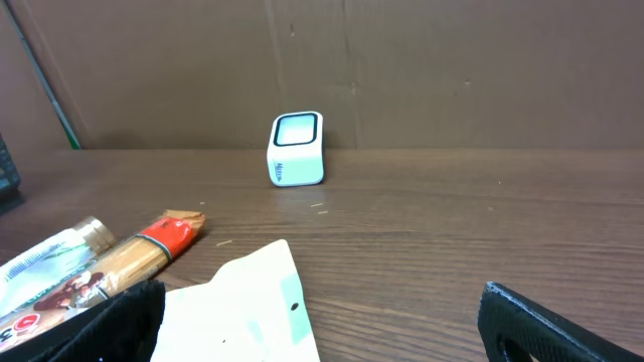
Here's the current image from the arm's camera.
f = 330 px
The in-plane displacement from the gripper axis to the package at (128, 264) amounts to 17.6cm left and 12.4cm down.
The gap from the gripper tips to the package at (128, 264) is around 27.2cm.
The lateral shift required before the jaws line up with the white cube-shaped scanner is 3.9cm left.
